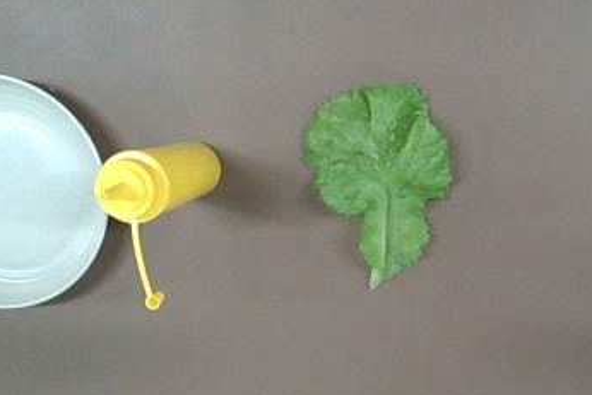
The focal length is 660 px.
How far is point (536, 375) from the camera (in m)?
0.584
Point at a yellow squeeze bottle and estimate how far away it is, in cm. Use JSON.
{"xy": [141, 185], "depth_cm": 41.6}
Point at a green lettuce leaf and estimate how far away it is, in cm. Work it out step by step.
Location: (375, 151)
Endpoints: (345, 94), (423, 244)
Size in pixels = sqrt((423 - 345)^2 + (244 - 94)^2) = 169 px
Physical size: about 14.0 cm
Depth = focal length * physical size / size in pixels = 660 * 14.0 / 169 = 54.7 cm
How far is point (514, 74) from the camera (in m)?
0.542
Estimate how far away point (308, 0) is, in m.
0.538
